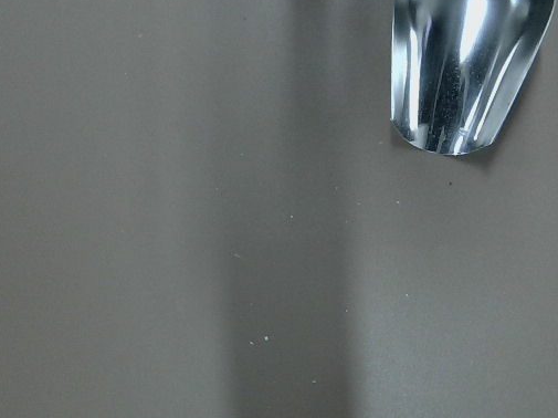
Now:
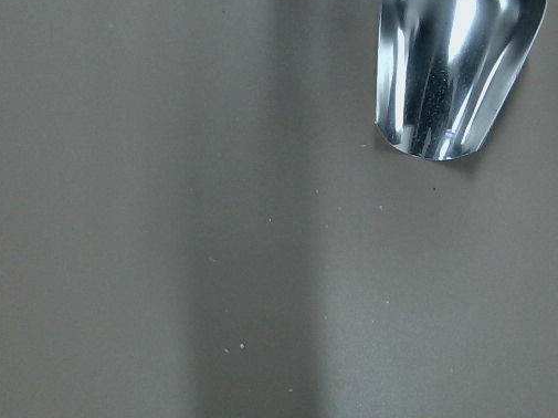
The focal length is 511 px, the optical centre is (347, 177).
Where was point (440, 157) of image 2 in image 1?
[455, 152]
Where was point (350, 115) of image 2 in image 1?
[367, 114]
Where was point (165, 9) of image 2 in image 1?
[190, 18]
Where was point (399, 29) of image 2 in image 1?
[412, 29]
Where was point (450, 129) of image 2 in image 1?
[463, 127]
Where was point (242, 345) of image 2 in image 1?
[266, 338]
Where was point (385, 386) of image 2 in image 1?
[406, 377]
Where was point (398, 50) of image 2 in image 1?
[411, 49]
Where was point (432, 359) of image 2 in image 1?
[452, 351]
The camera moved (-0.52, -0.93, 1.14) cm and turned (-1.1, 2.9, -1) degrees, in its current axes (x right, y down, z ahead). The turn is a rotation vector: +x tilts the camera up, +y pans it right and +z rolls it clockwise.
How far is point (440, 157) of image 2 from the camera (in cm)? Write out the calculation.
Match in image 1: (455, 152)
Lens distortion: small
With the camera's turn undone = (455, 152) rotated by (1.1, -2.9, 1) degrees = (429, 144)
Shift in y = 144 - 157 = -13 px
Pixels from centre = 144 - 177 = -33 px
Depth = (focal length × move down - pixels from centre × move ahead) / shift = (511 × (-0.93) - (-33) × 1.14) / (-13) = (-475.23 - (-37.62)) / (-13) = -437.61 / (-13) = 33.7 cm
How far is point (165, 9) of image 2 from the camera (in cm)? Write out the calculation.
Match in image 1: (190, 18)
Lens distortion: small
With the camera's turn undone = (190, 18) rotated by (1.1, -2.9, 1) degrees = (163, 1)
Shift in y = 1 - 9 = -8 px, too small to triangulate
Estimated depth ≈ 35.0 cm
